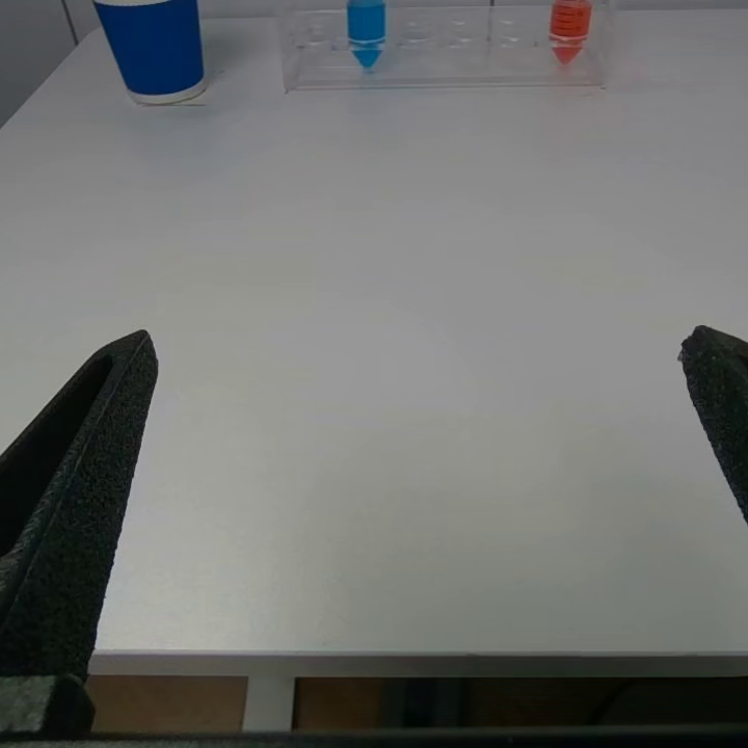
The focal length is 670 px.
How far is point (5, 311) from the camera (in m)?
0.34
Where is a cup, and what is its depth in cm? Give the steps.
Position in the image: (153, 47)
Edge pixels: (112, 54), (202, 45)
Size in the image = √((202 − 112)² + (54 − 45)²) = 90 px
Physical size ≈ 6.3 cm
Distance = focal length × physical size / size in the image = 670 × 6.3 / 90 = 46.9 cm
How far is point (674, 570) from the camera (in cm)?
23.0
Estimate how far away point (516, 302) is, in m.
0.33
